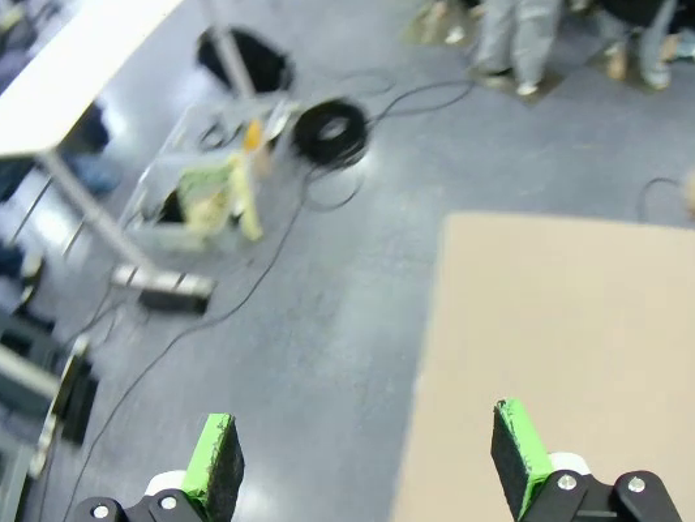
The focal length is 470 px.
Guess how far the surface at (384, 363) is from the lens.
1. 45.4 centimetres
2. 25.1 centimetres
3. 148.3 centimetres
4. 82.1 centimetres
3
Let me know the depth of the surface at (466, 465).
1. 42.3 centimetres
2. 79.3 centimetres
1
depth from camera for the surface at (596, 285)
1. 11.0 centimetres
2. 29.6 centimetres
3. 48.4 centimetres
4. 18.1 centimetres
3
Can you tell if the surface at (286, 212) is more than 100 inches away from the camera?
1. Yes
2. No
2
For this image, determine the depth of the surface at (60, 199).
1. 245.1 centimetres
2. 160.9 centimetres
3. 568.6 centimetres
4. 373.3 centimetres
1
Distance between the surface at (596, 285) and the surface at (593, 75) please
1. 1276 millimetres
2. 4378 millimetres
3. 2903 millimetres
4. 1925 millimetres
4
